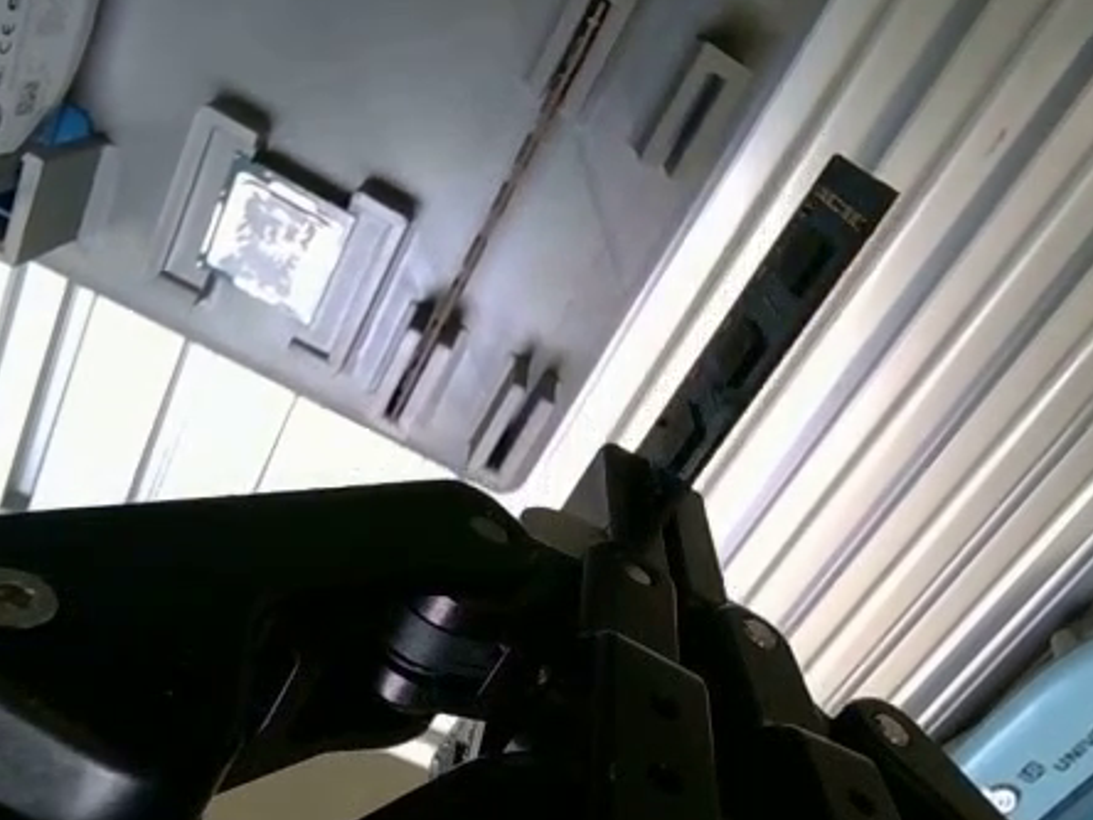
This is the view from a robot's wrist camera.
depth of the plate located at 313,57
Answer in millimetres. Roughly 275 mm from the viewpoint.
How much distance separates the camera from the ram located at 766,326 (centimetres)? Around 14 cm.
